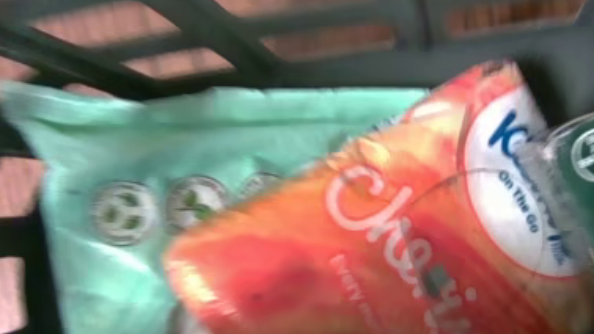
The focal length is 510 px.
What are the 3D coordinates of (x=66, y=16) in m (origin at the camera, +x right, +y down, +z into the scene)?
(-0.039, -0.026, 0.096)

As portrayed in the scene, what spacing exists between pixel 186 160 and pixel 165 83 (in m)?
0.018

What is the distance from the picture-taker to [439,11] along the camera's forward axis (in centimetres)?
9.7

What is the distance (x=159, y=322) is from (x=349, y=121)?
0.061 m

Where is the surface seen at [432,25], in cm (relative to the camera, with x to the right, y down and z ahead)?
(2.8, -2.9, 10.3)

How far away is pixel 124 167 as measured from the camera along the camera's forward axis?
11.5cm

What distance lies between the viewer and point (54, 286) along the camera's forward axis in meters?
0.141

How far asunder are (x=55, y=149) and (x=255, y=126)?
0.042m

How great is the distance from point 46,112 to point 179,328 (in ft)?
0.175

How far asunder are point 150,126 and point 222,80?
0.019 meters

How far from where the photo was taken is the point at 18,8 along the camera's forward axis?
0.092m

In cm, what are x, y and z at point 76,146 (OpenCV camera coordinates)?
(-4.6, -0.4, 11.6)

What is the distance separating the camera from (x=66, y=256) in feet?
0.389

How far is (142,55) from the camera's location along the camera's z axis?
4.34 inches

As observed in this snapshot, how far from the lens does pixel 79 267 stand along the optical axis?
118 mm

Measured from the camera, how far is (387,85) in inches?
4.58

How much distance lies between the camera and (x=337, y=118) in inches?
4.43

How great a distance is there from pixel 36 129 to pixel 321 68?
0.062 metres
